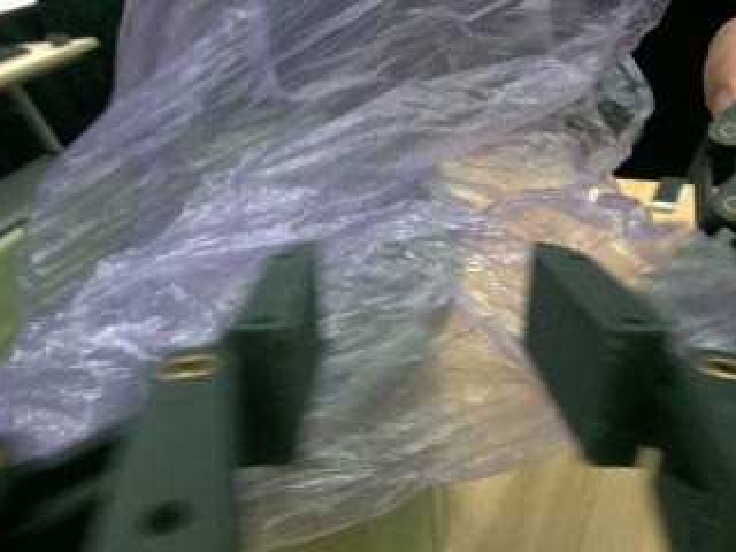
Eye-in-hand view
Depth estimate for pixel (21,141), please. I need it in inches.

73.5 inches.

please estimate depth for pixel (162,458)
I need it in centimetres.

5.6 centimetres.

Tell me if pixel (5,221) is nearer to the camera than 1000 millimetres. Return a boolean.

False

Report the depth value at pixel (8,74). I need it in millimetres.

1434 millimetres.

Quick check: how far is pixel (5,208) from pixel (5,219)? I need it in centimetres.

4.2 centimetres.

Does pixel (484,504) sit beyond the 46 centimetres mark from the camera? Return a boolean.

False

